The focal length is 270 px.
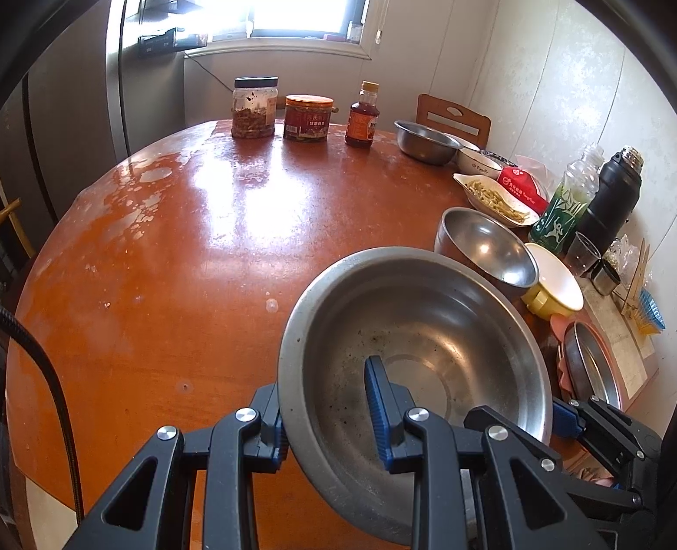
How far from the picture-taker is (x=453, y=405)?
130mm

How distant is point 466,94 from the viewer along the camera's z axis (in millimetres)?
1145

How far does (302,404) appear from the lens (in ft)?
0.259

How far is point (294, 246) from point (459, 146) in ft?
1.626

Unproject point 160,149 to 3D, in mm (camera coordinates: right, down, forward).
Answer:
(-378, -278, 432)

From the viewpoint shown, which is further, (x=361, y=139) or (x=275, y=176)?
(x=361, y=139)

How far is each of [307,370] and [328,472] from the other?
0.128 feet

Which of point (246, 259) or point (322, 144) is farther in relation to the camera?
point (322, 144)

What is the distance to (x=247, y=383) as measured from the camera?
162 millimetres

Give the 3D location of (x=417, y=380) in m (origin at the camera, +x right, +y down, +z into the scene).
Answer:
(0.044, 0.058, 0.136)

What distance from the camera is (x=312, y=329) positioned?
0.102 meters

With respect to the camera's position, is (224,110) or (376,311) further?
(224,110)

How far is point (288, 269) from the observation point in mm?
243

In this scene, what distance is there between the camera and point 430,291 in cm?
14.6

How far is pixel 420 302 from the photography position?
5.78 inches

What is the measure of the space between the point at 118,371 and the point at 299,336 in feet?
0.546

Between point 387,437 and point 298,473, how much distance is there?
9.8cm

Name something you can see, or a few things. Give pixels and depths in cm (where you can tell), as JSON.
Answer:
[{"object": "green bottle", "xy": [566, 200]}, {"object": "large steel basin", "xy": [421, 361], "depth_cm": 14.2}, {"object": "round brown table", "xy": [186, 235], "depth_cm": 25.4}, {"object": "white bowl", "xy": [479, 161]}, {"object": "sauce bottle", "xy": [362, 118], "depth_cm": 47.9}]
